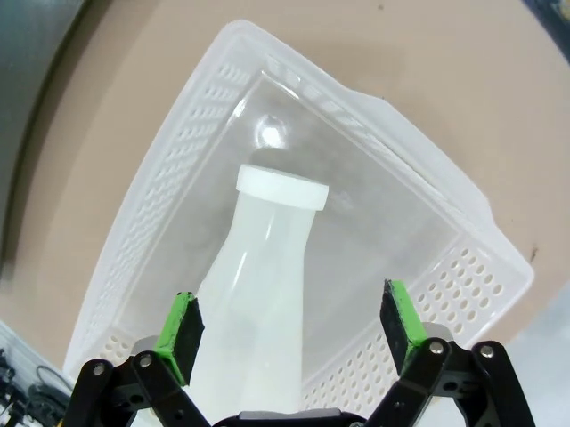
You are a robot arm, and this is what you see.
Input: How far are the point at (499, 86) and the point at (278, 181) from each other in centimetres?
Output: 17.3
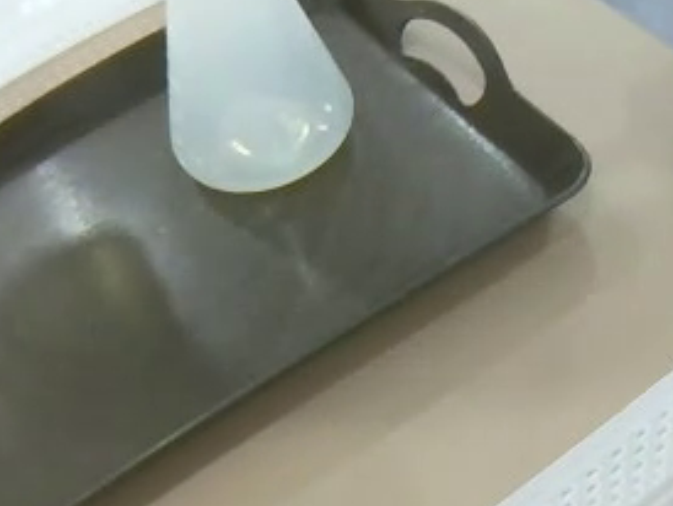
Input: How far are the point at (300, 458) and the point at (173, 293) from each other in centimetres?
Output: 12.0
